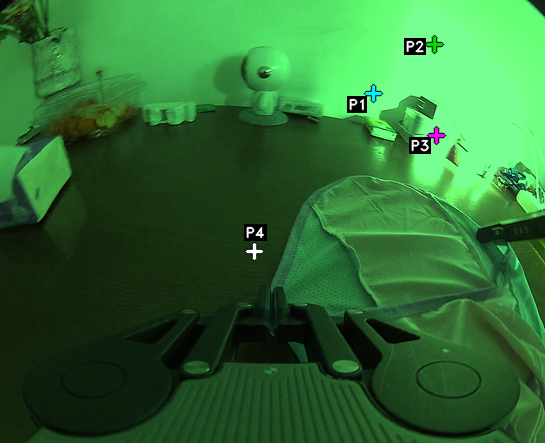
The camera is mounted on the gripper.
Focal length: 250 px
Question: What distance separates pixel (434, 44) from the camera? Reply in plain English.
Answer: In camera coordinates, pixel (434, 44) has a depth of 0.311 m.

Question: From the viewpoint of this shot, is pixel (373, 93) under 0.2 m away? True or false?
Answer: False

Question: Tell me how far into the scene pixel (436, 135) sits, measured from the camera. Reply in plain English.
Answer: From the lens, pixel (436, 135) is about 0.375 m away.

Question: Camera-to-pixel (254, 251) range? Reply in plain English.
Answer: Measured from the camera, pixel (254, 251) is 0.196 m away.

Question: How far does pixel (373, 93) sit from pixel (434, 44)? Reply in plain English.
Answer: From pixel (434, 44) to pixel (373, 93) it is 0.179 m.

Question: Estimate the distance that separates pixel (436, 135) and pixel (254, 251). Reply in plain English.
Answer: Pixel (436, 135) and pixel (254, 251) sit about 0.412 m from each other.

